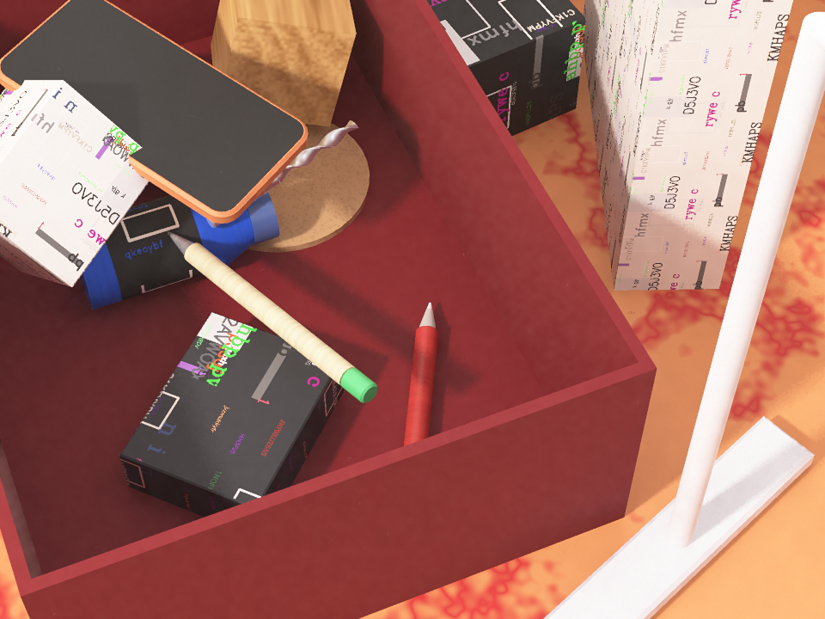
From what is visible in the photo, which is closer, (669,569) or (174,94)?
(669,569)

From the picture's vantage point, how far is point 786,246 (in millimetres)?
824

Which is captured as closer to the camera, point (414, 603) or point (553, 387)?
point (414, 603)

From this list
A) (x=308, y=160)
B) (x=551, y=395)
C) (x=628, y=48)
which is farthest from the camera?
(x=308, y=160)

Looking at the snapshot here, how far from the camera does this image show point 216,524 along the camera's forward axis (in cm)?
58.8

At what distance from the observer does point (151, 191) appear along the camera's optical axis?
842mm

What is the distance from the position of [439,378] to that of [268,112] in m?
0.153

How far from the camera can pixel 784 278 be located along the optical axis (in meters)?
0.812

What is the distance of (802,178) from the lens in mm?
853

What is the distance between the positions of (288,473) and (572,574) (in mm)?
137

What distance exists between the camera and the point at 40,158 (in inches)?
27.83

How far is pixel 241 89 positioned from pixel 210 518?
0.813 ft

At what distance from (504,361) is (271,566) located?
0.195m

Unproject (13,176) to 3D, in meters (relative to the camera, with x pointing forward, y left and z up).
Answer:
(0.701, 0.178, 0.059)

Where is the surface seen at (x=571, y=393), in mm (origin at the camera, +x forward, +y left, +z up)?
(624, -63, -33)

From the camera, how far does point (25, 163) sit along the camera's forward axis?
2.308 feet

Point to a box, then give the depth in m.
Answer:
(60, 180), 0.713 m

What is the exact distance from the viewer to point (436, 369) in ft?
2.536
